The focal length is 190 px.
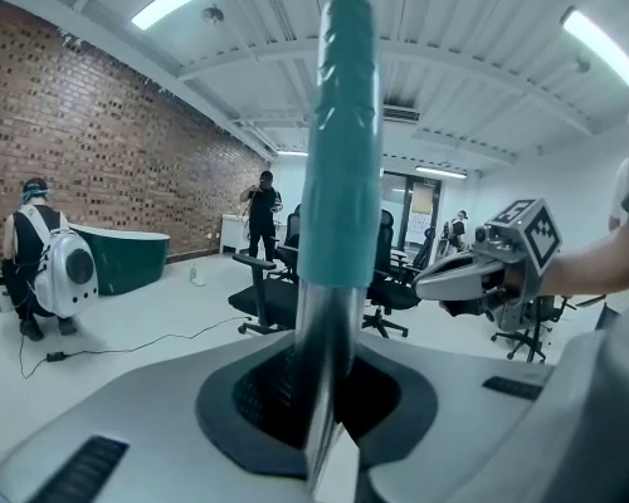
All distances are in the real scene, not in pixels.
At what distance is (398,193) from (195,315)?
16.484 feet

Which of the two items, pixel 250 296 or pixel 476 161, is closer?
pixel 250 296

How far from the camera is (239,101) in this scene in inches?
99.59

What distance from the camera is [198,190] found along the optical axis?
2.725 meters

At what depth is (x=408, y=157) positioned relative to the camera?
4142 millimetres

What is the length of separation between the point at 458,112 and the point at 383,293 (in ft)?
9.563

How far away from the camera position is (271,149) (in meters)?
4.466

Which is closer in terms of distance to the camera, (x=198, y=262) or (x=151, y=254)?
(x=151, y=254)

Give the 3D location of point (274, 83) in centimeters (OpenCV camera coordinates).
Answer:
(-56.0, -238.7, 209.1)

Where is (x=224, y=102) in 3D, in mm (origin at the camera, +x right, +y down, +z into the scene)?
(-1565, -2569, 2534)

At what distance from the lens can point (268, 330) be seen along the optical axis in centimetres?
130.9

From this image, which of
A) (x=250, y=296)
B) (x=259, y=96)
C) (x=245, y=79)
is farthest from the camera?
(x=259, y=96)

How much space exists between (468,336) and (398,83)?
10.385 ft

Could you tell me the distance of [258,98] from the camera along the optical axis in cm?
247.3

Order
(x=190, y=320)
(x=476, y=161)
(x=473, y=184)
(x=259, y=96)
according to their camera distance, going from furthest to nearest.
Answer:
(x=473, y=184)
(x=476, y=161)
(x=259, y=96)
(x=190, y=320)

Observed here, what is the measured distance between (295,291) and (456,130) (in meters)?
3.669

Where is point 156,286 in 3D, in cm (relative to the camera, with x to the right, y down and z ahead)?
(-174.4, 41.6, 174.1)

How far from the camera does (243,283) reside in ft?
7.846

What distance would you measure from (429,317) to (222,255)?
3.595m

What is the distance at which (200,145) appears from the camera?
2.490m

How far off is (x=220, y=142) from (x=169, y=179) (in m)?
1.286

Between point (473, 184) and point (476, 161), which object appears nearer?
point (476, 161)

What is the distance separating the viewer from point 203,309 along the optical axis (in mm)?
1586
